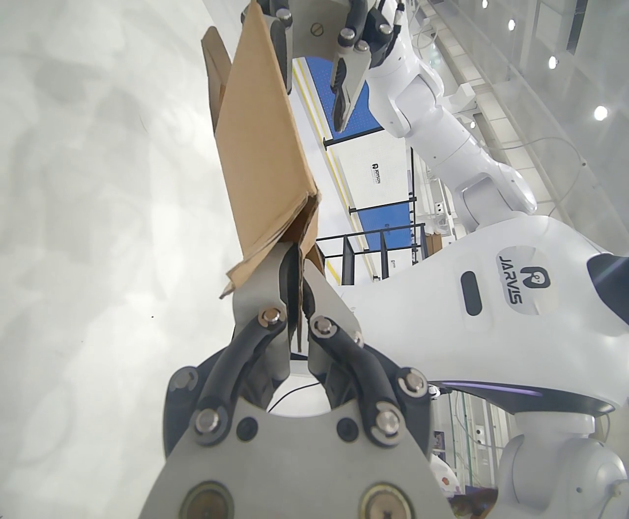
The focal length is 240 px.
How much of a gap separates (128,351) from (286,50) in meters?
0.328

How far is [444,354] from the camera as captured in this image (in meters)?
0.350

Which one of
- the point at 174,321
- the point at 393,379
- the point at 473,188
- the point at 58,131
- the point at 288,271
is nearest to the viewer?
the point at 393,379

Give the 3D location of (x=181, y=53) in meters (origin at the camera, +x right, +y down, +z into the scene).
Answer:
(-0.201, -0.355, 0.373)

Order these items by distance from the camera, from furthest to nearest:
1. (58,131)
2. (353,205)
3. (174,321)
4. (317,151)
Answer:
1. (353,205)
2. (317,151)
3. (174,321)
4. (58,131)

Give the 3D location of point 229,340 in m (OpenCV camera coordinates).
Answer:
(-0.132, 0.143, 0.435)

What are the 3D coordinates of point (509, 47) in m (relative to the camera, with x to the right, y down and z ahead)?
(3.765, -3.899, 3.732)

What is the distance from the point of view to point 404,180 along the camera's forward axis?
11.217ft

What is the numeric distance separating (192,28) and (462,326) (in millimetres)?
681

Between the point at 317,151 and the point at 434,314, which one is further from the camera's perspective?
the point at 317,151

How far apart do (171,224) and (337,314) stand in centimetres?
32.9

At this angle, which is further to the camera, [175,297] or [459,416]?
[459,416]

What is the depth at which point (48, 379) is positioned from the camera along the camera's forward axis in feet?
0.635

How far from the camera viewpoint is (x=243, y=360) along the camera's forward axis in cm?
7.3

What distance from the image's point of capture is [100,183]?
0.832 feet

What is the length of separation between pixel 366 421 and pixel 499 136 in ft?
19.758

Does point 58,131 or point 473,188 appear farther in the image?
point 473,188

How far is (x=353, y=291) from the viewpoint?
548mm

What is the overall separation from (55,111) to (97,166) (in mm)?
62

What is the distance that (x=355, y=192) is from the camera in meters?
3.781

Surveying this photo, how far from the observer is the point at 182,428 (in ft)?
0.199

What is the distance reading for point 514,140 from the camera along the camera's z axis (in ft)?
13.139

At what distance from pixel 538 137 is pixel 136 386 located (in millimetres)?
5806
